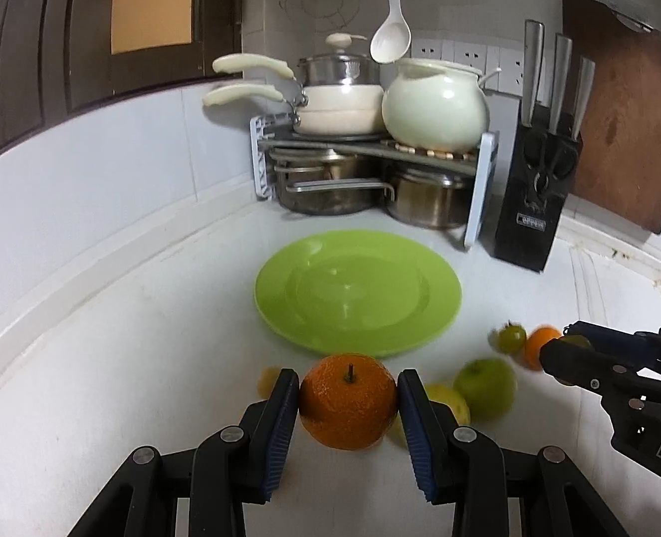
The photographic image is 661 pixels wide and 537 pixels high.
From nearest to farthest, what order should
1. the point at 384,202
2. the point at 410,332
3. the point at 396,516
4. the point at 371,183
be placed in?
the point at 396,516 → the point at 410,332 → the point at 371,183 → the point at 384,202

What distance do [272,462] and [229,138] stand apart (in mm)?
550

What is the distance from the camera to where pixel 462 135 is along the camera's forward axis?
0.350m

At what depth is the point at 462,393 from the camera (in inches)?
7.27

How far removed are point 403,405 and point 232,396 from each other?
0.180 metres

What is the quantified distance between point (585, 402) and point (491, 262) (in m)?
0.240

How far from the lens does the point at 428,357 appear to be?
257 millimetres

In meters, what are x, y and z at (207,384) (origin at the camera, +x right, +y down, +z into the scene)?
(-0.108, 0.098, 0.237)

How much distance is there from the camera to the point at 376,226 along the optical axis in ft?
1.598

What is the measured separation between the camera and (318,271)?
0.367 m

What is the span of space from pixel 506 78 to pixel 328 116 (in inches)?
12.98

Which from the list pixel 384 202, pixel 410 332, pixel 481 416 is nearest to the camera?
pixel 481 416

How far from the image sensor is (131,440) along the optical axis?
0.183 meters

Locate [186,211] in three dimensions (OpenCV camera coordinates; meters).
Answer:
(-0.240, -0.099, 0.468)

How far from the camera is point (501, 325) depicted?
286mm

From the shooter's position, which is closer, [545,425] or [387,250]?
[545,425]

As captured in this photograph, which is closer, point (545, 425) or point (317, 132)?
point (545, 425)

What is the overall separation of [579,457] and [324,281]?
317mm

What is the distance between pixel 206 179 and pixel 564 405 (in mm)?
593

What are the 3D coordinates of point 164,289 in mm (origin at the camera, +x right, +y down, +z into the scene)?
(-217, 23, 357)

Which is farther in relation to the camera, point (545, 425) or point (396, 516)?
point (545, 425)

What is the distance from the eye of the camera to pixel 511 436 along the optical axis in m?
0.180

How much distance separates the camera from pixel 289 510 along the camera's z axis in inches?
5.86
